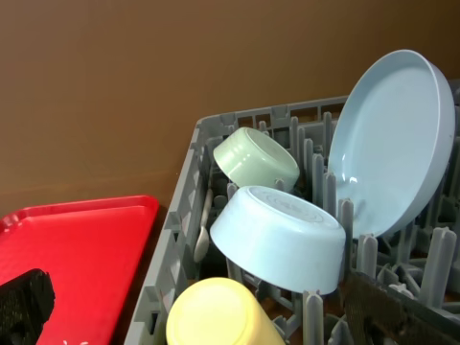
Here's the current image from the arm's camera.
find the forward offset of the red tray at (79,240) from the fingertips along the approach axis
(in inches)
approximately 12.1 inches

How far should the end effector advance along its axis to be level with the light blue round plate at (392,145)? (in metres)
approximately 0.230 metres

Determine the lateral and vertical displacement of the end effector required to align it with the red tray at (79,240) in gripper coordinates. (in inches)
7.0 inches left, 8.5 inches down

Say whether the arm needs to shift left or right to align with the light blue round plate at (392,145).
right

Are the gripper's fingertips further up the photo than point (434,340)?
yes

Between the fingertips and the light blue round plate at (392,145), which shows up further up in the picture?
the light blue round plate at (392,145)

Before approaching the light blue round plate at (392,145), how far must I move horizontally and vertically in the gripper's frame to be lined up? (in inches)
7.9 inches right, 1.4 inches down

